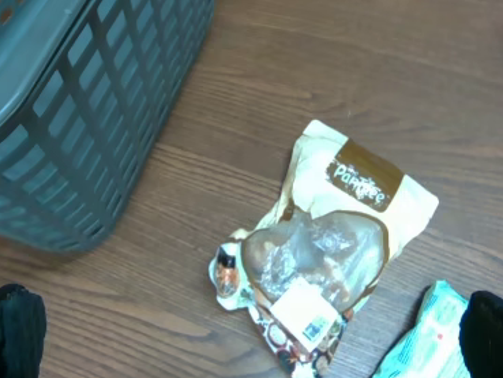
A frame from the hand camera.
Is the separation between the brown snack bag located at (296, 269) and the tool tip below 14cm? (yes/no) No
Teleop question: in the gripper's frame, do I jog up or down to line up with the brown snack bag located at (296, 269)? Down
